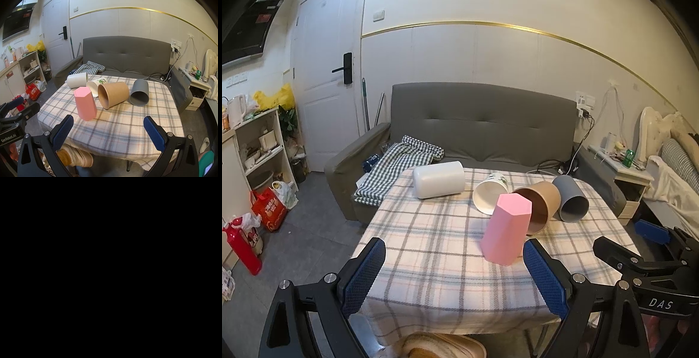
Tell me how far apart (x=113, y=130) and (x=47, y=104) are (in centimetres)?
31.5

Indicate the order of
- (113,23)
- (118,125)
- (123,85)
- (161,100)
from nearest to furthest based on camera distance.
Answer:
(118,125)
(123,85)
(161,100)
(113,23)

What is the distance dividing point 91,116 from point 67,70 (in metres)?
0.877

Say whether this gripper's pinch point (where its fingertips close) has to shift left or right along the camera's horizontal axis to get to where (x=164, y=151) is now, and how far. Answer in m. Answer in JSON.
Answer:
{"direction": "right", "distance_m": 0.042}

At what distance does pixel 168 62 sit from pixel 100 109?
3.152ft

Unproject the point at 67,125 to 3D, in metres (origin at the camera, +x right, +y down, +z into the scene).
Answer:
(-0.049, 0.039, 0.085)

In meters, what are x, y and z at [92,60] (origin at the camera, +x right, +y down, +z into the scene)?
(-0.223, -0.426, 1.076)

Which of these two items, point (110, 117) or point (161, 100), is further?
point (161, 100)

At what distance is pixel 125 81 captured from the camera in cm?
44.2

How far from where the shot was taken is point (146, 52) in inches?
32.19

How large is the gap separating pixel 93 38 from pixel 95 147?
114.4 cm

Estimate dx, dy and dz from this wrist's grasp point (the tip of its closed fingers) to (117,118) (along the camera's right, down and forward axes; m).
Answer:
(0.026, 0.051, 0.131)

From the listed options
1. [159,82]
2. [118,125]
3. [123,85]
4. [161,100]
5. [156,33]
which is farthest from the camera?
[156,33]

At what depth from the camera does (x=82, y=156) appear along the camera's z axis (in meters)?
0.314

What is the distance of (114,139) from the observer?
203 millimetres

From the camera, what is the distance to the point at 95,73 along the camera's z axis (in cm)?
89.7

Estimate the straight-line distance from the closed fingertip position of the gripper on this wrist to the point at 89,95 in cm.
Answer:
11.0

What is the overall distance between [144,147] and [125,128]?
81 millimetres

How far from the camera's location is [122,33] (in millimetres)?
866

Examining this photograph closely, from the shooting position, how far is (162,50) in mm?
734

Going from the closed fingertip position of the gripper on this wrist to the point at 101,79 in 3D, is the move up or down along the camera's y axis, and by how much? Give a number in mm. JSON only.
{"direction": "up", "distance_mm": 89}

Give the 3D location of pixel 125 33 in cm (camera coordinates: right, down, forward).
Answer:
(21.5, -71.9, 86.0)

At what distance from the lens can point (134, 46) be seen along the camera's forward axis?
832 mm

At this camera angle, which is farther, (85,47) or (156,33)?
(85,47)

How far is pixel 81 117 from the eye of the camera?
262 mm

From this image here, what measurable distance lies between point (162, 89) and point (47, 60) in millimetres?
2233

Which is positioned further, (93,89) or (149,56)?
(149,56)
